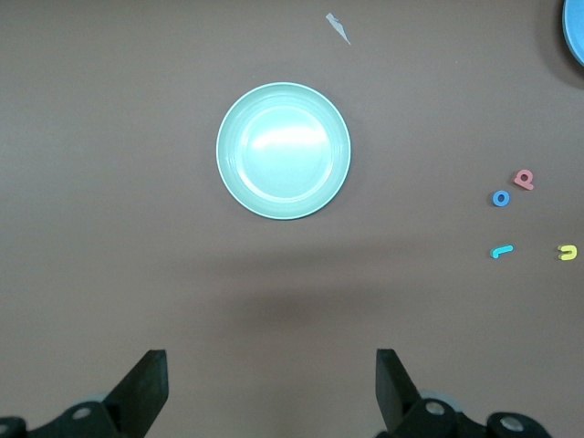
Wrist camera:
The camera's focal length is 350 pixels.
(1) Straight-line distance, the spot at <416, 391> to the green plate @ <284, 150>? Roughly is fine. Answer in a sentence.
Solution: The actual distance between the spot at <416, 391> and the green plate @ <284, 150> is close to 457 mm.
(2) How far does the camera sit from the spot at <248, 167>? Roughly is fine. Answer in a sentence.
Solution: The spot at <248, 167> sits 539 mm from the camera.
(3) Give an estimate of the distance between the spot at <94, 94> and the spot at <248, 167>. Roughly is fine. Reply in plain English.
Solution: Straight-line distance, the spot at <94, 94> to the spot at <248, 167>: 260 mm.
